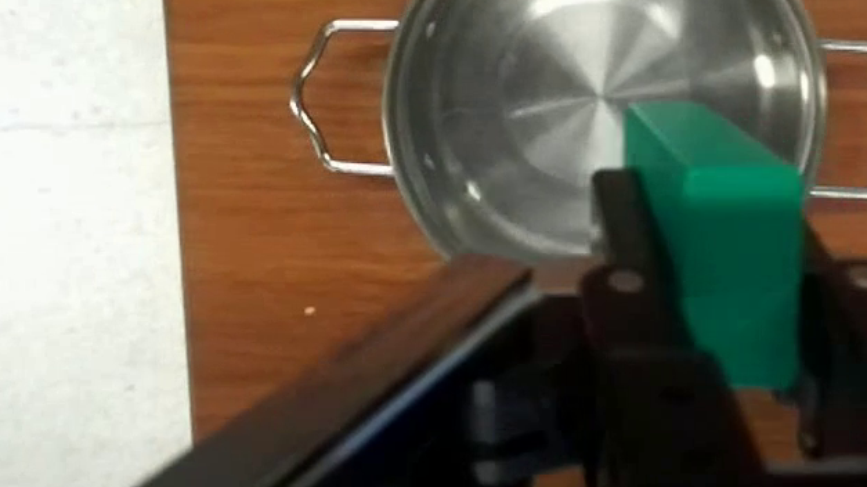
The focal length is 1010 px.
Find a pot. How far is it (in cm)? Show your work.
Location: (606, 2)
Endpoints: (300, 122), (812, 27)
Size in pixels = √((812 - 300)² + (122 - 27)²) = 521 px
Actual size ≈ 12.5 cm
Distance = focal length × actual size / size in pixels = 1010 × 12.5 / 521 = 24.2 cm
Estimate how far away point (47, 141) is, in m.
1.018
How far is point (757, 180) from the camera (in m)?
0.143
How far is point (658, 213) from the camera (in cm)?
15.1
